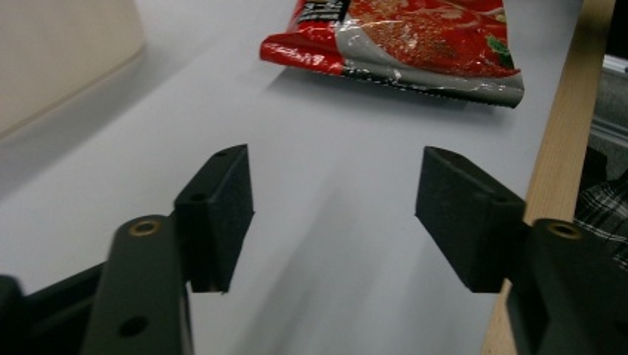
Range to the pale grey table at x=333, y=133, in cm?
The pale grey table at x=333, y=133 sits about 19.5 centimetres away.
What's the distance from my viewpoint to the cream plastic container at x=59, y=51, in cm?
It's roughly 17.4 centimetres from the lens.
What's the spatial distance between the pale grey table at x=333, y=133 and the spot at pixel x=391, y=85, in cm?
approx 4.5 centimetres
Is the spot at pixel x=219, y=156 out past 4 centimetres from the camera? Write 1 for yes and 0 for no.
1
